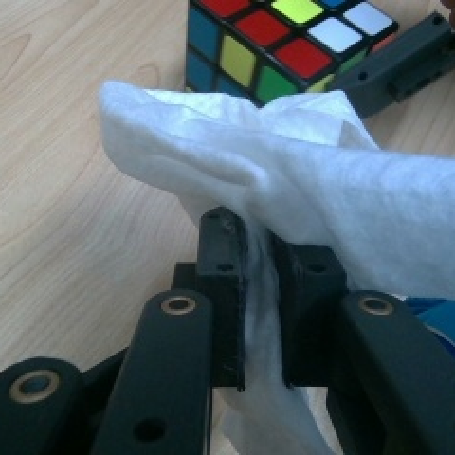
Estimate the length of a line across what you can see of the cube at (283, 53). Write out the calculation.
Actual size ≈ 7.5 cm
Endpoints: (186, 53), (366, 53)
Size in the image = 366 - 186 = 180 px
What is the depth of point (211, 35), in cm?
16.1
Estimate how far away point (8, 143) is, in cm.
17.5
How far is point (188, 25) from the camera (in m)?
0.17
